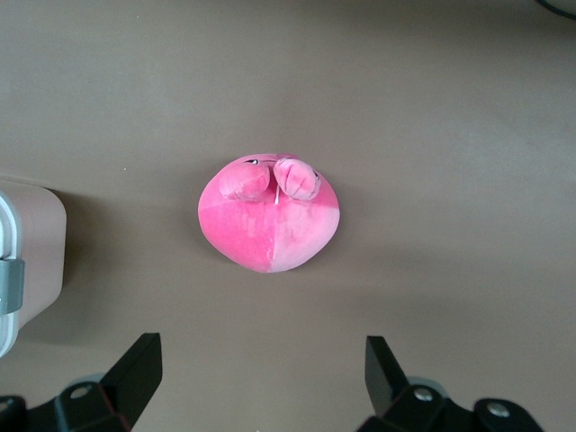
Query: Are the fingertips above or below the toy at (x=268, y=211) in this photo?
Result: below
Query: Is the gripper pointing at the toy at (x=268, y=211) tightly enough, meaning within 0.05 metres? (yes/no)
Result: yes
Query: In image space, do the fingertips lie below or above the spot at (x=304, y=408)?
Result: above
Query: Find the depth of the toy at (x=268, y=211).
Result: around 0.414 metres
